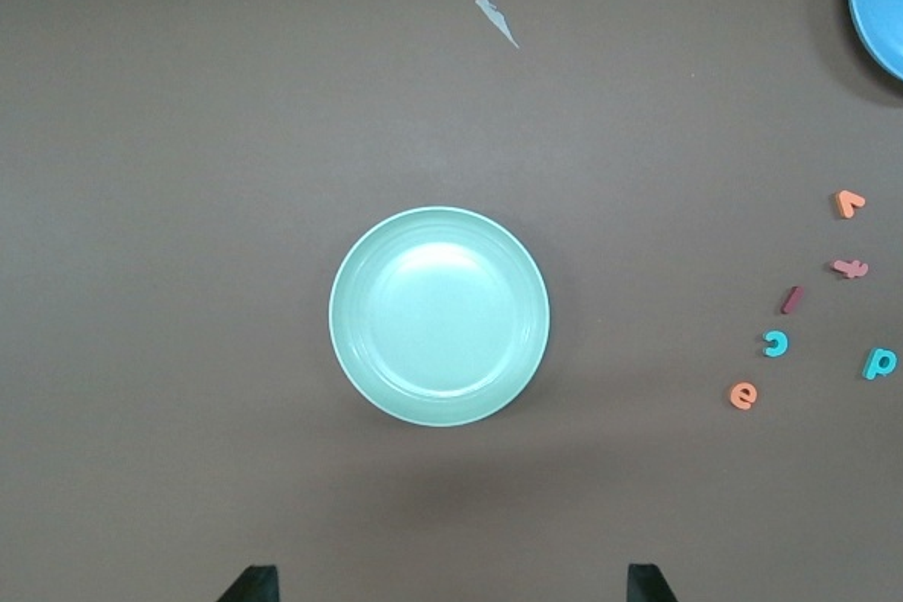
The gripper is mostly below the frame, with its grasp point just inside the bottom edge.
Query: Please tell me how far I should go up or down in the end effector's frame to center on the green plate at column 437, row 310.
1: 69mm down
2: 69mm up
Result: 2
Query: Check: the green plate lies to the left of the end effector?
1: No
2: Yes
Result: 2
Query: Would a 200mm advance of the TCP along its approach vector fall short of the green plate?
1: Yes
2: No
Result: 1
